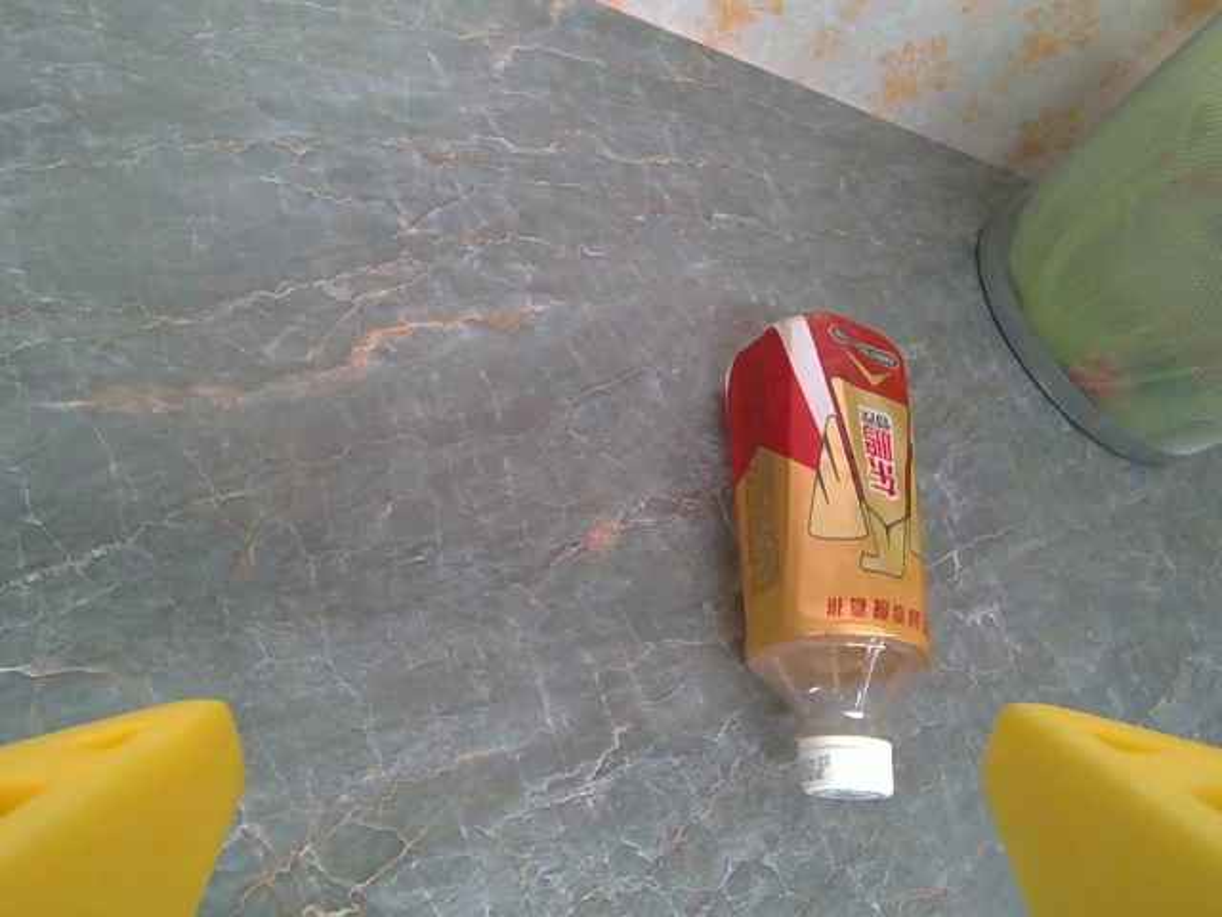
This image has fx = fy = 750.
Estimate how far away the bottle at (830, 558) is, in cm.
27.8
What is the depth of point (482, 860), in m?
0.223
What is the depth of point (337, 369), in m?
0.271
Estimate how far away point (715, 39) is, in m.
0.482
